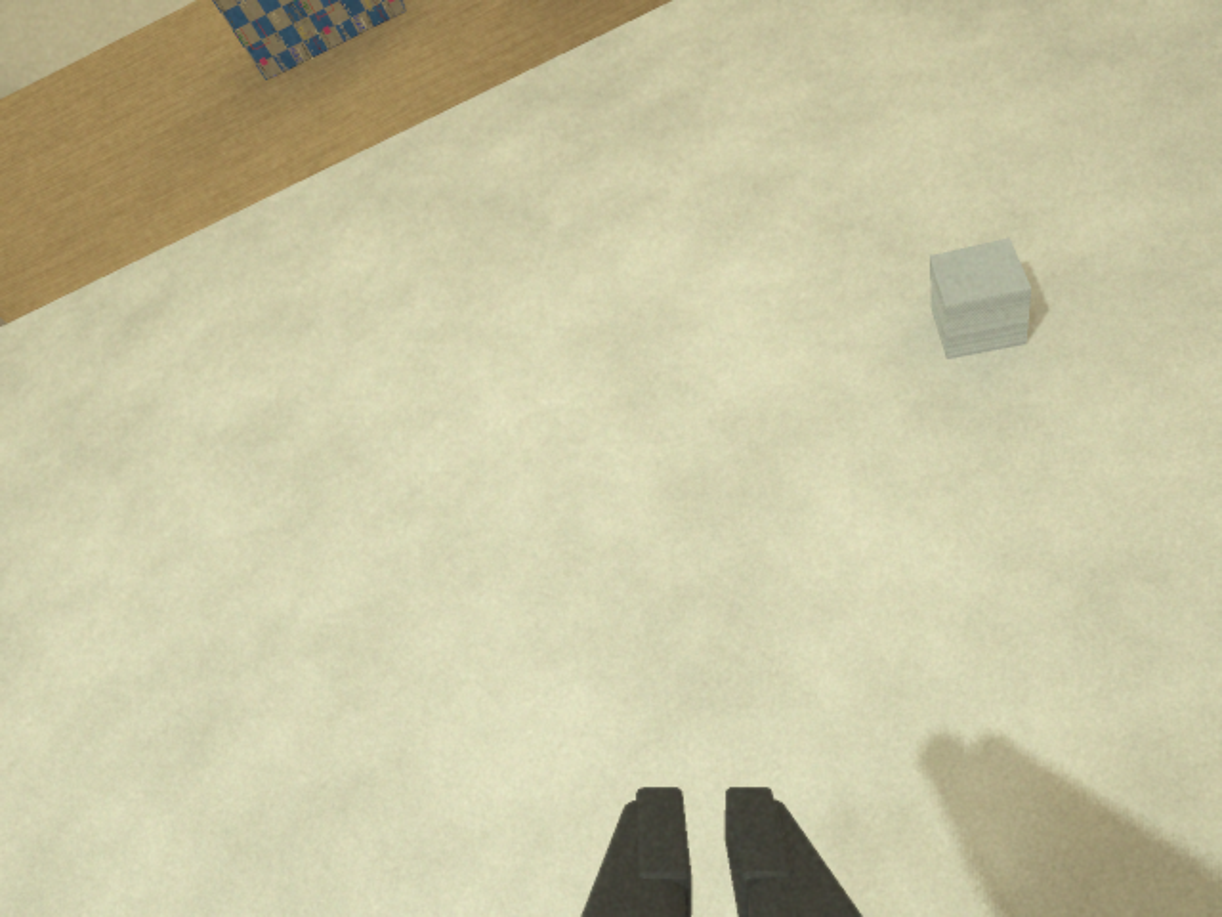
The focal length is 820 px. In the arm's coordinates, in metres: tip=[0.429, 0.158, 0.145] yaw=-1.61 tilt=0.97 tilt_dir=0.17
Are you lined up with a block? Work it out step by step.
Block: pixel (980, 298)
Spot straight below the gripper: below the image
Gap right in the image ~ 0.083 m
Gap up in the image ~ 0.173 m
Image right, in the arm's axes = (cos(yaw), sin(yaw)) = (cos(-1.61), sin(-1.61)) = (-0.039, -0.999)
Image up, in the arm's axes = (-sin(yaw), cos(yaw)) = (0.999, -0.039)
Move = gap right * image right + gap up * image up = 0.083 * (-0.039, -0.999) + 0.173 * (0.999, -0.039) = (0.170, -0.090) m
New position = tip + move = (0.429, 0.158) + (0.170, -0.090) = (0.599, 0.068) m
Distance to move = sqrt(0.170**2 + (-0.090)**2) = 0.192 m
Lined up (within 0.02 m)? 0.192 >= 0.02, so no
